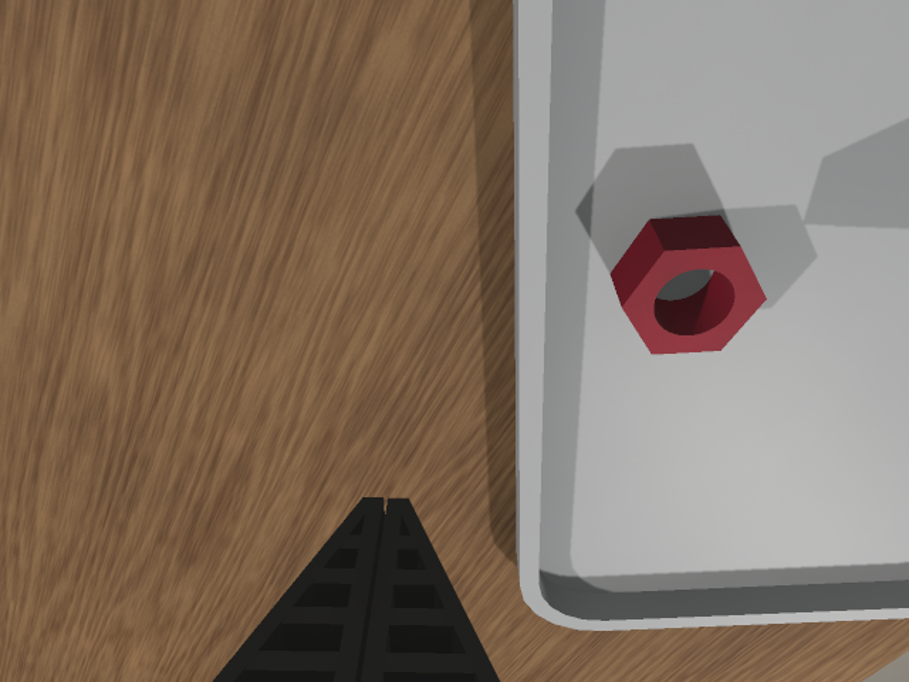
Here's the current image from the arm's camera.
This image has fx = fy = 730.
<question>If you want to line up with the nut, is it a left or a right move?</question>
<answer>right</answer>
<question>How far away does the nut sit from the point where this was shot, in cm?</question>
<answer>20.1</answer>
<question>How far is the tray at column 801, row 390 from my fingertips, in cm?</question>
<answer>16.2</answer>
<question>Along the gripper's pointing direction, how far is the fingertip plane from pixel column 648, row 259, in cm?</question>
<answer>8.3</answer>
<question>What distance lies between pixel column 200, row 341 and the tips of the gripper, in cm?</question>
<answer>12.2</answer>
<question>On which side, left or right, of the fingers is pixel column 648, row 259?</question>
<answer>right</answer>
